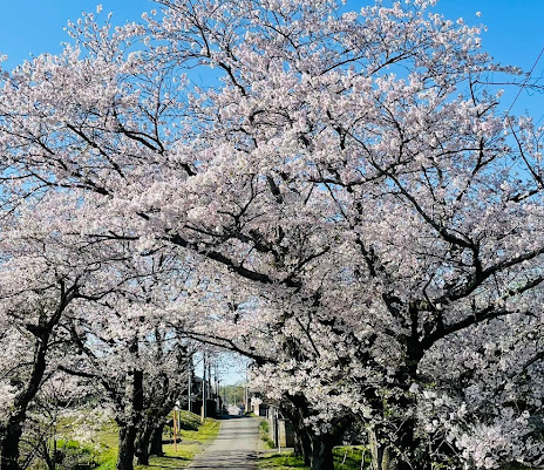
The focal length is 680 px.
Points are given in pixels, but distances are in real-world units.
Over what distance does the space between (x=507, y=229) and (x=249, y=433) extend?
54402 millimetres

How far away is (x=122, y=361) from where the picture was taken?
2054 cm

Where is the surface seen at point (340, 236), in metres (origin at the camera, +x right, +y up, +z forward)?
(1.08, -0.02, 10.70)

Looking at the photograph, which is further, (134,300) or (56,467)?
(56,467)

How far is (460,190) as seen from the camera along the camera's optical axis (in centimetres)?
976

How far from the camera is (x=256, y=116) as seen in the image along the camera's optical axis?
10.4 meters

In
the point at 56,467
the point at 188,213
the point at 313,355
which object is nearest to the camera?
the point at 188,213

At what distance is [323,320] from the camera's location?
11575 millimetres

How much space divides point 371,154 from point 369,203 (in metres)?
1.29

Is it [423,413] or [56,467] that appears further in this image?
[56,467]

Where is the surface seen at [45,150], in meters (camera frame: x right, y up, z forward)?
(-3.59, 1.33, 10.70)

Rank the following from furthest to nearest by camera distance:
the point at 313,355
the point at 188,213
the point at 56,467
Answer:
the point at 56,467
the point at 313,355
the point at 188,213

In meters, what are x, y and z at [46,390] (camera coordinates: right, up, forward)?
(-6.37, -4.40, 18.72)

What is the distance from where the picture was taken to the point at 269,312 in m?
14.6

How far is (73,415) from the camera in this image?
20.2 meters

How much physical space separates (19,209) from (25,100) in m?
2.18

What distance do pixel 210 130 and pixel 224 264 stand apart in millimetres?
2215

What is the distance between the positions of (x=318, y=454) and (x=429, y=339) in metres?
14.5

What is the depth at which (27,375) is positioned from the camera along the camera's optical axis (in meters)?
16.8

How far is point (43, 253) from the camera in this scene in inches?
470

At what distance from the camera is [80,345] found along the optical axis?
1820 cm

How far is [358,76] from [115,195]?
3951 mm

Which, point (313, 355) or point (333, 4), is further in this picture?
point (313, 355)
